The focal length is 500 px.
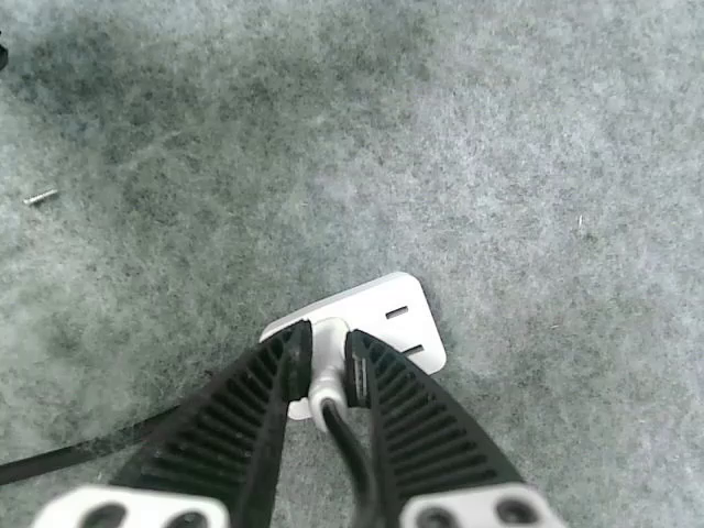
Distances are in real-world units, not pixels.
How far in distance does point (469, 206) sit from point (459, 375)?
5.6 centimetres

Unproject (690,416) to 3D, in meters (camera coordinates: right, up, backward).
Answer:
(0.122, -0.056, -0.177)

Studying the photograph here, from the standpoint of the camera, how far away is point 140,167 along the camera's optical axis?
0.15 meters

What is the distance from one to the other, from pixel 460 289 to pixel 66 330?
12.2 cm

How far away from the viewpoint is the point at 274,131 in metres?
0.16

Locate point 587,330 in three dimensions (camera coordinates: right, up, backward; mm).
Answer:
(83, -25, -172)

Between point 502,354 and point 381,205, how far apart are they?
6.4 centimetres

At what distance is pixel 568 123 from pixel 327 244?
0.09 meters

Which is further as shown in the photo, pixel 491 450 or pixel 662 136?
pixel 662 136

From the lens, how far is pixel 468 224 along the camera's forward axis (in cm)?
16.7

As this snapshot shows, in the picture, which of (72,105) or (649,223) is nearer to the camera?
(72,105)

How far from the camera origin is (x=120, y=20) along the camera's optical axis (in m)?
0.15

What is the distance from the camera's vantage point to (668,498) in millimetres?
173

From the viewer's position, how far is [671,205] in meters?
0.18

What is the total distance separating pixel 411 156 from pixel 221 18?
73 millimetres

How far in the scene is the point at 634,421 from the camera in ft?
0.57

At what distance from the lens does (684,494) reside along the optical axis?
0.17 m

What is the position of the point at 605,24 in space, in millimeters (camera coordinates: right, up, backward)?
(90, 81, -173)

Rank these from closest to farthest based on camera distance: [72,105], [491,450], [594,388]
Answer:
[491,450]
[72,105]
[594,388]

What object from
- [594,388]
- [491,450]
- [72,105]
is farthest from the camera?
[594,388]

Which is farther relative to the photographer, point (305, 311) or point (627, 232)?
point (627, 232)

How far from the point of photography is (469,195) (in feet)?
0.55

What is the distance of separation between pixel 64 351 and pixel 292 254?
0.07 m
